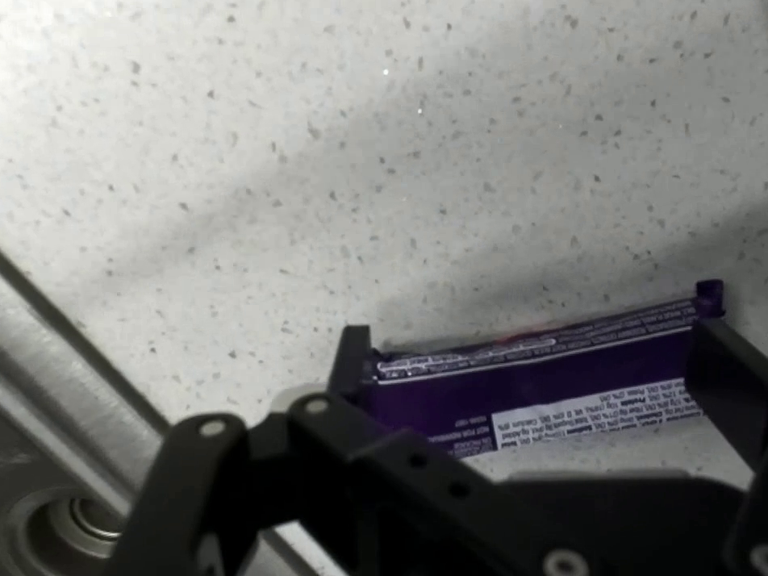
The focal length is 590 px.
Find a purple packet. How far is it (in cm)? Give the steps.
Location: (543, 377)
Edge pixels: (533, 331), (556, 439)
Span in the image = √((556 − 533)² + (439 − 331)²) = 110 px
True span ≈ 3.7 cm
Depth = focal length × true span / span in the image = 590 × 3.7 / 110 = 19.8 cm
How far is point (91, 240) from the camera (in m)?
0.188
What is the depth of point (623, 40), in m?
0.169
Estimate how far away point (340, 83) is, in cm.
17.1
